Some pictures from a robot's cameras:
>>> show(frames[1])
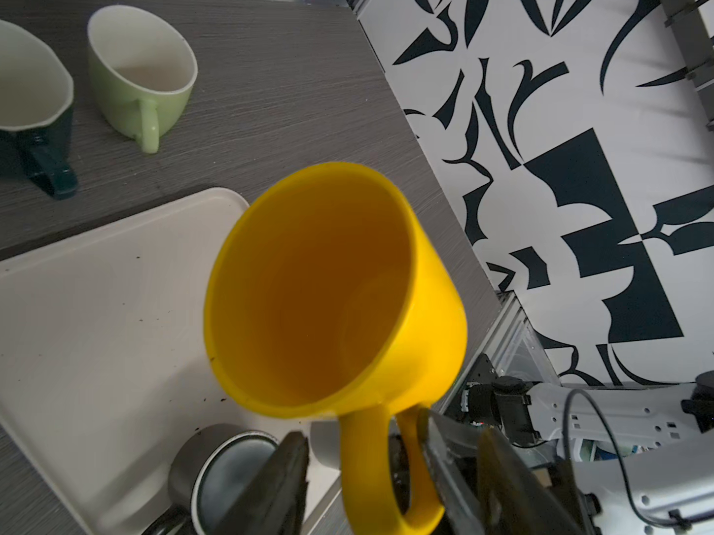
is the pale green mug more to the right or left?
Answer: left
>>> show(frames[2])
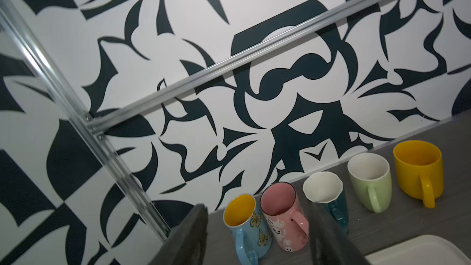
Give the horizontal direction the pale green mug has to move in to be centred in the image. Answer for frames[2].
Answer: left
